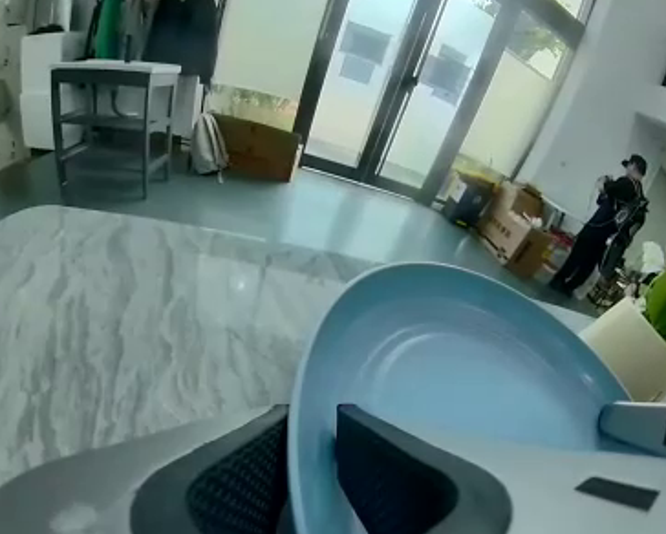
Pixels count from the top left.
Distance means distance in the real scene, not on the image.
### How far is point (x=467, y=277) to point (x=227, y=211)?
~5 ft.

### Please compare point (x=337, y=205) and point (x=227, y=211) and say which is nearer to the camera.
Point (x=227, y=211).

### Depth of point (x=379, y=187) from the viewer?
~9 ft.

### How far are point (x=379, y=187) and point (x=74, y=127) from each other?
~9 ft.

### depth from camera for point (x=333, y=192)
~8 ft.

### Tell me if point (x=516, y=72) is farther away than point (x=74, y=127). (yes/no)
Yes.

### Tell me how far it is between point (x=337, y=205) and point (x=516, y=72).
~8 ft.

